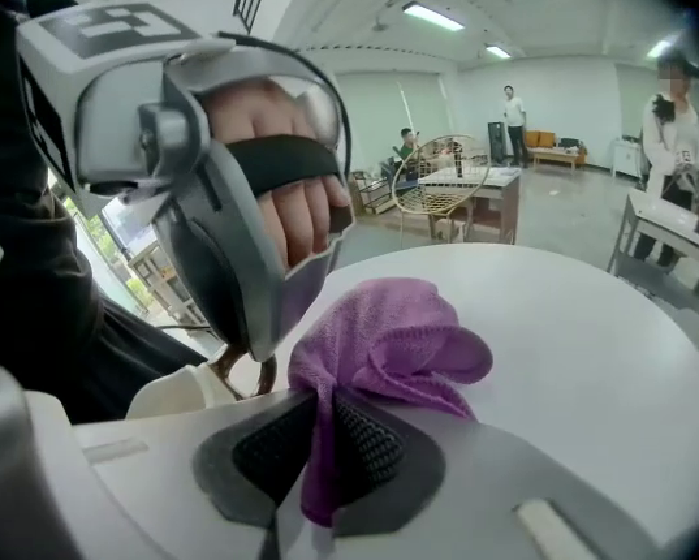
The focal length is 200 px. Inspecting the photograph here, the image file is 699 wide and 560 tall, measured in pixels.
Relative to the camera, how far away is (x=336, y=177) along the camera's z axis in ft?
0.374

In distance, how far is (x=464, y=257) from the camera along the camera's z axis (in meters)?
0.217

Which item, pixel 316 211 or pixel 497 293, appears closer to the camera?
pixel 316 211

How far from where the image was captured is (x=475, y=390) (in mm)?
112

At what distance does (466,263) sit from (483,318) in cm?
7.8

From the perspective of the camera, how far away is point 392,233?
190.4cm

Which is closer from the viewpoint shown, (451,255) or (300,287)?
(300,287)

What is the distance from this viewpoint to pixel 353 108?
2.581m

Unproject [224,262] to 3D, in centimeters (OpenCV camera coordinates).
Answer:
(-5.0, -0.8, 7.1)

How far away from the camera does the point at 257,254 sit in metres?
0.063

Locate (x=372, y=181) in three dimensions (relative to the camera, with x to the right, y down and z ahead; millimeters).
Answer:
(372, -1486, 2857)

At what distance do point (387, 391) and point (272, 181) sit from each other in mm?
108

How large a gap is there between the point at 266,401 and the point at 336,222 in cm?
10.8

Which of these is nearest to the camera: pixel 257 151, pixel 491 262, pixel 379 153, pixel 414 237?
pixel 257 151

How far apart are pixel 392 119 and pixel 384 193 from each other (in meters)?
1.404

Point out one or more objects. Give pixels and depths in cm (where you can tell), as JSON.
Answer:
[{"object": "purple cloth", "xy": [396, 343]}, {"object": "table", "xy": [483, 180], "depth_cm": 96.4}, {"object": "mug", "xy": [176, 390]}]

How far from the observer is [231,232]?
2.39 inches

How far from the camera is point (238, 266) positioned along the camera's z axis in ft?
0.227
